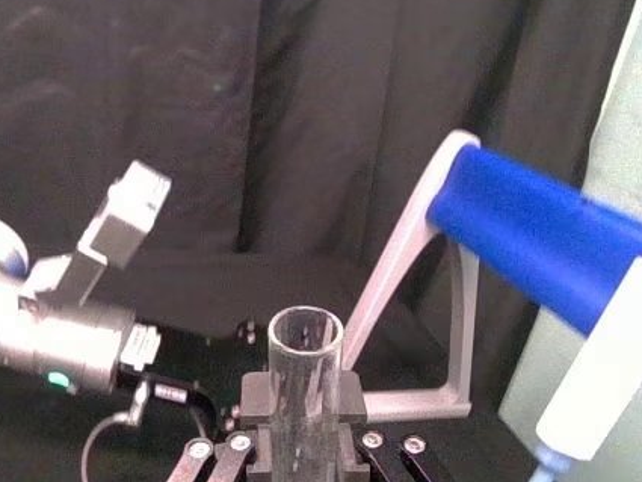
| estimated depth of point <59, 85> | 73 cm |
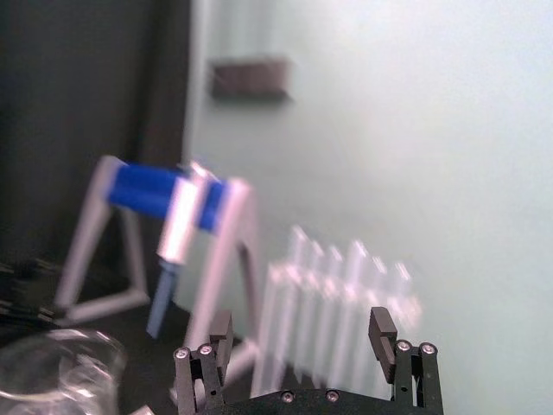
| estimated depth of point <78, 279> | 58 cm |
